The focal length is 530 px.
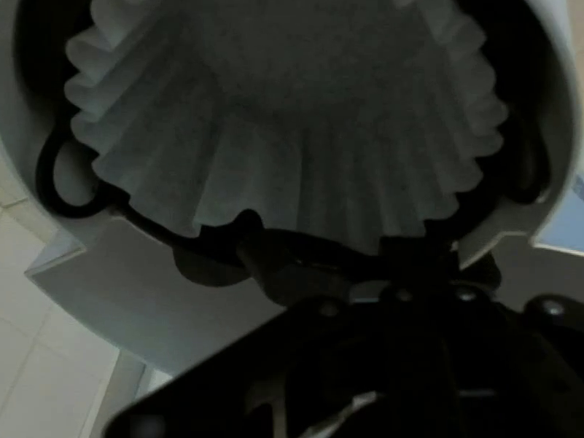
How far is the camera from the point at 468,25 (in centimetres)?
11.7

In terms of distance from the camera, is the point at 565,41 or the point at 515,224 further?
the point at 515,224

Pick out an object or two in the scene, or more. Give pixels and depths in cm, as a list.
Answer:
- black filter basket (523, 73): 12.2 cm

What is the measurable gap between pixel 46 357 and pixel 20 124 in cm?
58.7

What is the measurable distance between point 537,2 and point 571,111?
0.097 feet

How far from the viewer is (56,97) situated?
14.4cm

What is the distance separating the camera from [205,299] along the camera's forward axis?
0.220 m

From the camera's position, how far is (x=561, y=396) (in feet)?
0.278

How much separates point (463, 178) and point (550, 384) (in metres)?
0.084

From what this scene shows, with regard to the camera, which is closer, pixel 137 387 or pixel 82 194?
pixel 82 194

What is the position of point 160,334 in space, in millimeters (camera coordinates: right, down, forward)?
(-56, 50, 233)

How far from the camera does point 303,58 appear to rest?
19.2 cm

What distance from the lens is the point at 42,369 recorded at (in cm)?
64.6

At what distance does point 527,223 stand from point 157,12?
0.122 meters

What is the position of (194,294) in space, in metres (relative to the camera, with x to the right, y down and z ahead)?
(-0.039, 0.030, 0.217)

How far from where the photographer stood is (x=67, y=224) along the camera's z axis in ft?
0.541

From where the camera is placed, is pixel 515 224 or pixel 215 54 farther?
pixel 215 54

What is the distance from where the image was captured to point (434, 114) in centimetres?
17.6
